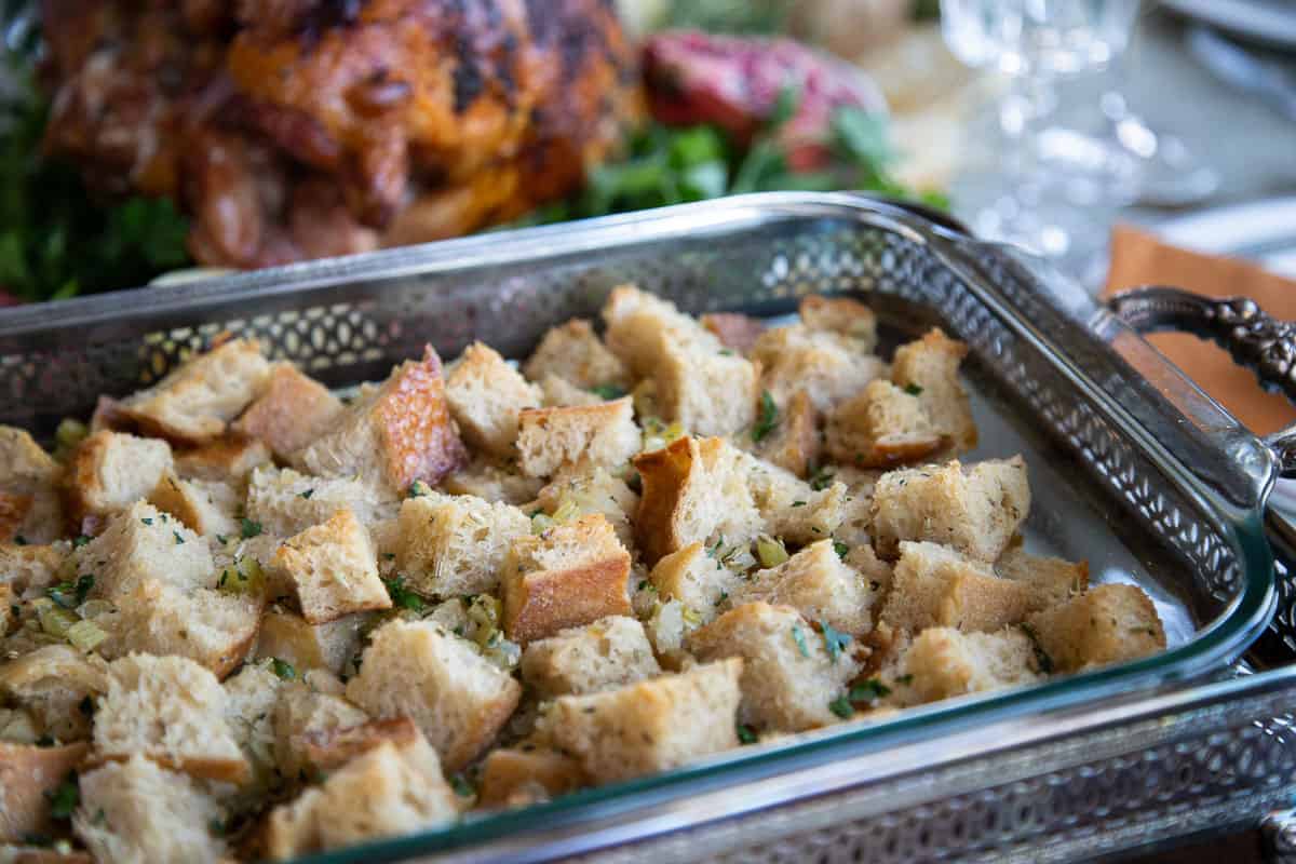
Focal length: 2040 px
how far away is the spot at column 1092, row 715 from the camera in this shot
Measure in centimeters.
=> 39.3 cm.
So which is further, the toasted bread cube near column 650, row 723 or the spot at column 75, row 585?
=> The spot at column 75, row 585.
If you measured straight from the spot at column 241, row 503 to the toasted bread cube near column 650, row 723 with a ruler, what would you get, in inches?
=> 6.0 in.
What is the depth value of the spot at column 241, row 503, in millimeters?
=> 504 mm.
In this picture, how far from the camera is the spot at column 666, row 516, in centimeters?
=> 47.8 cm.
